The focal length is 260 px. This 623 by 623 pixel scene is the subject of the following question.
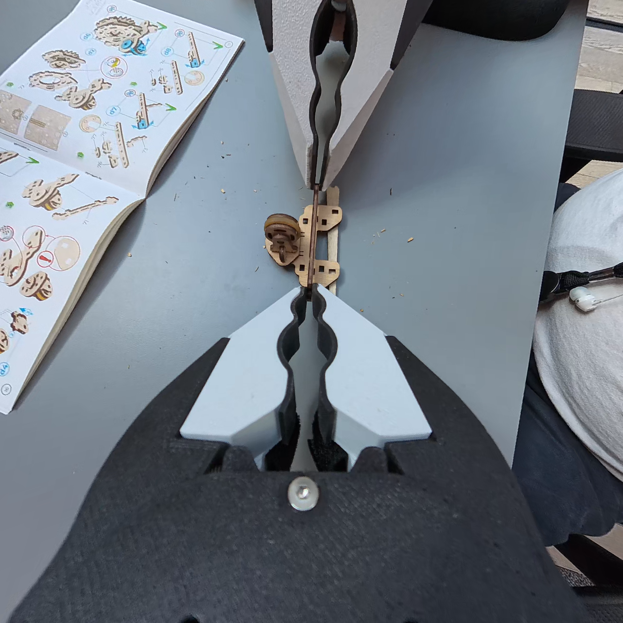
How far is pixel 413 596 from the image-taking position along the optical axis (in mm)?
39

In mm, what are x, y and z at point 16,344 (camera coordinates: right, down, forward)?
(-175, 19, 154)

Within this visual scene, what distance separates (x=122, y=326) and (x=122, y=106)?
0.522 feet

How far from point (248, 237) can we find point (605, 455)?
360 mm

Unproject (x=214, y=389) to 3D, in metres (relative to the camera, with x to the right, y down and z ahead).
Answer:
(-0.028, 0.023, 0.076)

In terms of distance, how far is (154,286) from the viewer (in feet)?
0.547

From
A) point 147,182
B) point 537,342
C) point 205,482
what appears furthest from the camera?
point 537,342

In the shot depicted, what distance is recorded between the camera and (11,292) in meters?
0.158

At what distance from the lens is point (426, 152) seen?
0.187 m

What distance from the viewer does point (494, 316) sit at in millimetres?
163

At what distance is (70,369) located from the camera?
6.13 inches

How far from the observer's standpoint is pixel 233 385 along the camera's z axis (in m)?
0.077

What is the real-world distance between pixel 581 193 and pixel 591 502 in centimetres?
30.1

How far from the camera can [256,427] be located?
67mm

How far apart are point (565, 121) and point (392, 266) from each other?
17.5cm

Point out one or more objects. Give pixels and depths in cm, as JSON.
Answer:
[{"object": "grey table", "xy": [438, 168], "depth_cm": 18.5}, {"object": "open instruction booklet", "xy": [84, 152], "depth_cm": 18.1}, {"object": "thin dark wooden strip", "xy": [314, 236], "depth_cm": 16.3}]

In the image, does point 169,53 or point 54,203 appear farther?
point 169,53

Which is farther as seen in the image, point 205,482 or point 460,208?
point 460,208
